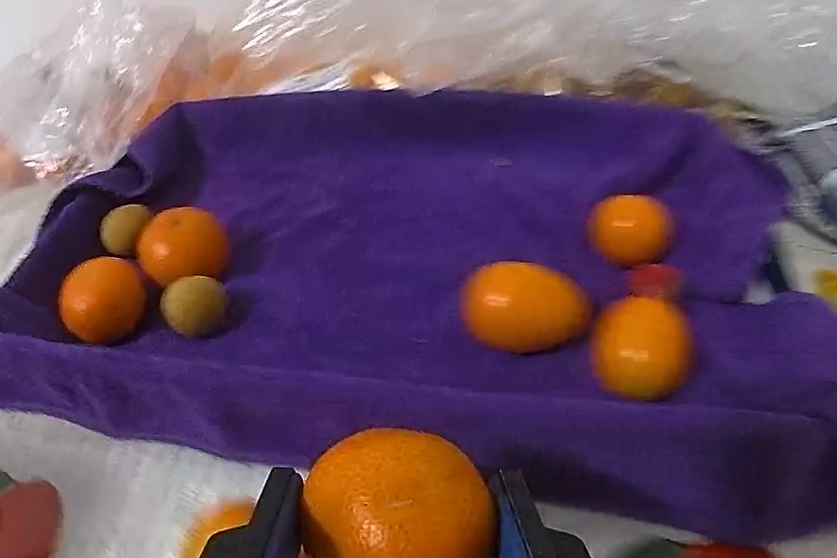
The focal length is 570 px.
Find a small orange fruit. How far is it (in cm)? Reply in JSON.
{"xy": [513, 306], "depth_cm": 18.7}
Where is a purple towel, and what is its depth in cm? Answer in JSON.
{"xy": [361, 206], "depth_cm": 27.3}
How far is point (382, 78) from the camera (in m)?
0.313
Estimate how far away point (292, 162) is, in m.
0.311
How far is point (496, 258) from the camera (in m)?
0.237
